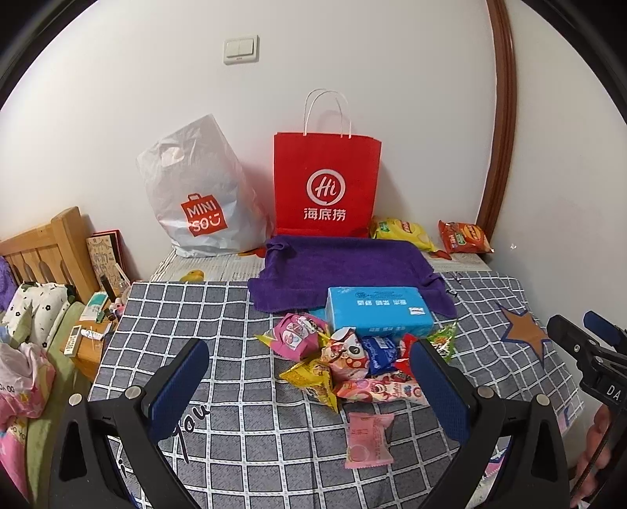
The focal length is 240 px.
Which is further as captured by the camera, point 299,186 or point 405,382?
point 299,186

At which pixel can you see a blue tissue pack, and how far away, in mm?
[378,313], 329 mm

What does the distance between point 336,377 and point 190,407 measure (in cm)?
19.2

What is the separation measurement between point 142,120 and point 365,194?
2.126 ft

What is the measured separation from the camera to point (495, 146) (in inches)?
20.86

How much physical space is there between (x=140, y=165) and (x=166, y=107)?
0.678 feet

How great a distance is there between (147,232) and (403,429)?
0.83 metres

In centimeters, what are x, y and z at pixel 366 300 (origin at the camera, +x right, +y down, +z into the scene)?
(8.5, 4.2, 34.8)

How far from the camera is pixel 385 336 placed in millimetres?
325

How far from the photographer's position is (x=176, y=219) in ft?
1.57

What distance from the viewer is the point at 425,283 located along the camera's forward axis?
45.2 cm

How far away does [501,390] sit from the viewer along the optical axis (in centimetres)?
25.3

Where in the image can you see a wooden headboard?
(47,251)

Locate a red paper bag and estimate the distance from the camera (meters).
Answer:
(327, 184), 0.503 meters

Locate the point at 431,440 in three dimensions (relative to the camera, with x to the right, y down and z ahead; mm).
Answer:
(153, 211, 219)

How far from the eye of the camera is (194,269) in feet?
1.63

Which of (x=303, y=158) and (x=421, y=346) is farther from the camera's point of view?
(x=303, y=158)

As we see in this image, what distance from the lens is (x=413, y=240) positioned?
590 millimetres

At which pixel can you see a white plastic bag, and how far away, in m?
(196,200), 0.453 m

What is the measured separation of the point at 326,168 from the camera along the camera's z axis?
48.0cm

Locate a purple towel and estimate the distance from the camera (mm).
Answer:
(345, 266), 522 mm

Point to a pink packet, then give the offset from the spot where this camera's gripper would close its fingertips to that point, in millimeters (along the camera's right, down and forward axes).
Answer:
[368,441], offset (65, 149, 79)

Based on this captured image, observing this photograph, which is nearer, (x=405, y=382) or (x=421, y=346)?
(x=421, y=346)
